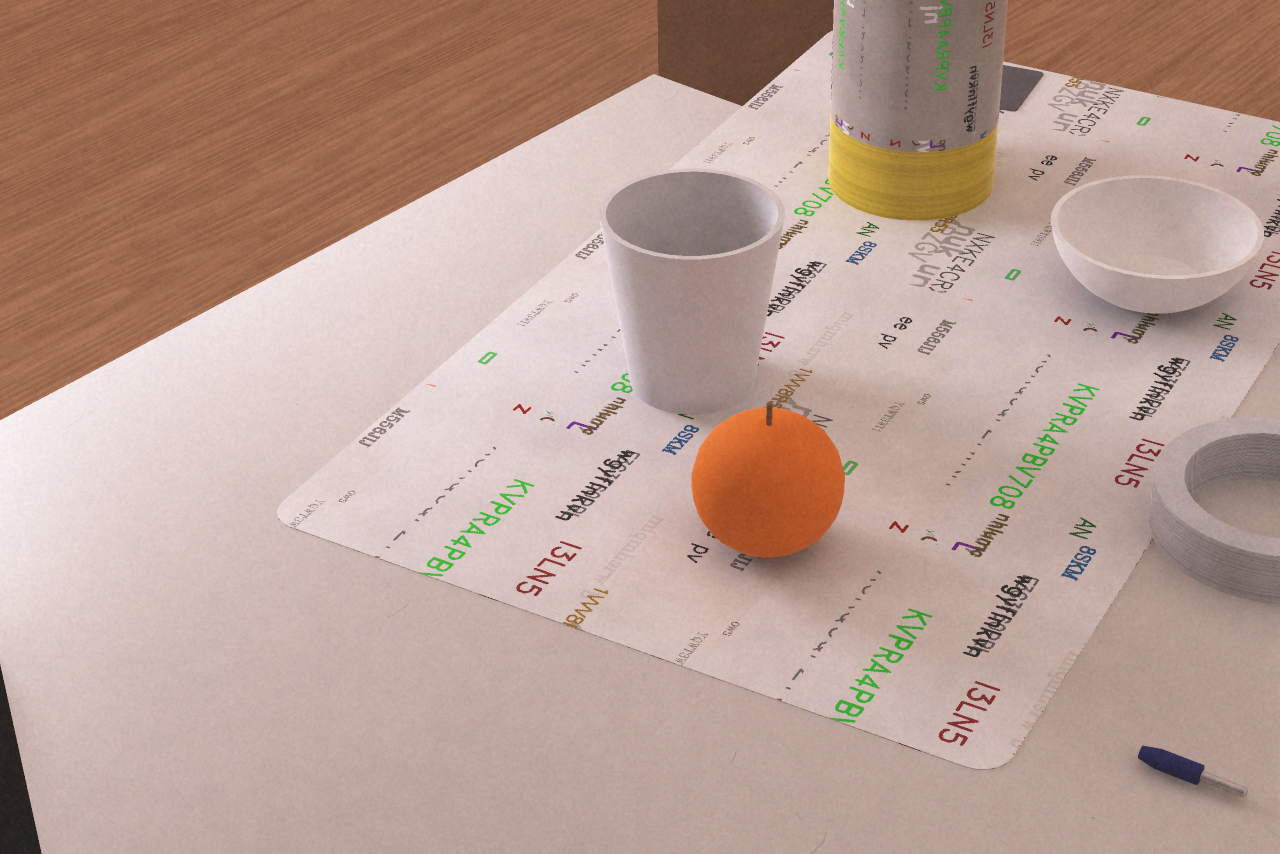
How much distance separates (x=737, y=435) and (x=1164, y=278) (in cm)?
25.8

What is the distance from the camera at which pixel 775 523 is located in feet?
3.147

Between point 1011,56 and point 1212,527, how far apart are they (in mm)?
1871

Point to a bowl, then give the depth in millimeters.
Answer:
(1155, 241), 1188 millimeters

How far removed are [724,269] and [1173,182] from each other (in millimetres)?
284

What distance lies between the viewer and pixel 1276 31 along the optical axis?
280.8 cm

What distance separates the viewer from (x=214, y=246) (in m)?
2.424

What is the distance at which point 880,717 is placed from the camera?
0.908 m

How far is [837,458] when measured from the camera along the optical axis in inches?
38.43

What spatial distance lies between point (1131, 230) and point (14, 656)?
0.587m

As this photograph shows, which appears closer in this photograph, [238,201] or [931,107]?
[931,107]

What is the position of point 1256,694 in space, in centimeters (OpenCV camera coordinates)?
(23.9, 10.4, 91.7)

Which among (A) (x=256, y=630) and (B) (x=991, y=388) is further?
(B) (x=991, y=388)

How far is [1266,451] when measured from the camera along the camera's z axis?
1025mm

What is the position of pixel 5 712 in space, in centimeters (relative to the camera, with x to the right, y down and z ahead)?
(-13.9, 6.3, 51.9)

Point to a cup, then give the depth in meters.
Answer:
(692,299), 1.036 meters

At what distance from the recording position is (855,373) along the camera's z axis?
110.8 centimetres

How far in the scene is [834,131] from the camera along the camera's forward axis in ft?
4.052

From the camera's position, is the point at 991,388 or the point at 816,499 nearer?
the point at 816,499
